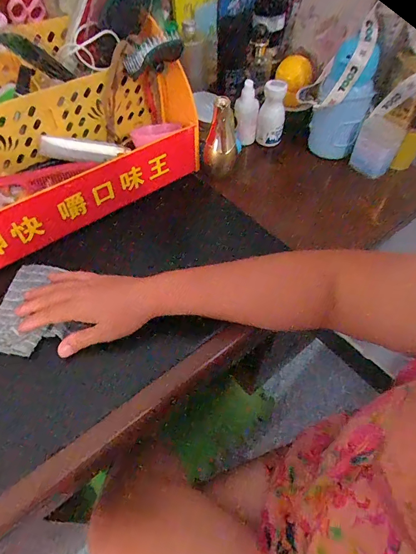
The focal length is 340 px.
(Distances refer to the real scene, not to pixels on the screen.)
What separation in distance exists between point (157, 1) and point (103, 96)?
0.528 feet

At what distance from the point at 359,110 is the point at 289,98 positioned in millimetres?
127

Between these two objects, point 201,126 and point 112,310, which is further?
point 201,126

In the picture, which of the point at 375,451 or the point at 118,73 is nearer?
the point at 375,451

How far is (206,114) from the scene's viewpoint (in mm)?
633

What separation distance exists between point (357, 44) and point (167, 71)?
0.923 feet

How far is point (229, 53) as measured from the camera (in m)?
0.658

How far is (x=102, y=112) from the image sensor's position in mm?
545

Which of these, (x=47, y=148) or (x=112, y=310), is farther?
(x=47, y=148)

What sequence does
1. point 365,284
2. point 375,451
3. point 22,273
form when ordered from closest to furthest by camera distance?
1. point 375,451
2. point 365,284
3. point 22,273

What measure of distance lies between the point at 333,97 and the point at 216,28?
283mm

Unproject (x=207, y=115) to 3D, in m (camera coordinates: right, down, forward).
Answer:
(-0.001, -0.298, 0.635)

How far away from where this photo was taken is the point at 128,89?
551 millimetres

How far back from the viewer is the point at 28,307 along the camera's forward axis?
0.445 meters

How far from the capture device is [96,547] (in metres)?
0.407

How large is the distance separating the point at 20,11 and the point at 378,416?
67.2cm

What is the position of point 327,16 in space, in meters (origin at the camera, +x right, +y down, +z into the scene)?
(0.175, -0.381, 0.503)

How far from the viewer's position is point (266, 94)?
1.997 ft

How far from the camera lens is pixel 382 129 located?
0.575 meters

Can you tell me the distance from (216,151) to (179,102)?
10.2 centimetres

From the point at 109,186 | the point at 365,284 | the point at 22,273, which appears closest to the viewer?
the point at 365,284

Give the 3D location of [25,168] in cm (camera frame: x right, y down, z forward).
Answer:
(-27.7, -16.5, 52.2)

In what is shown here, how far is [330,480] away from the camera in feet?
1.070
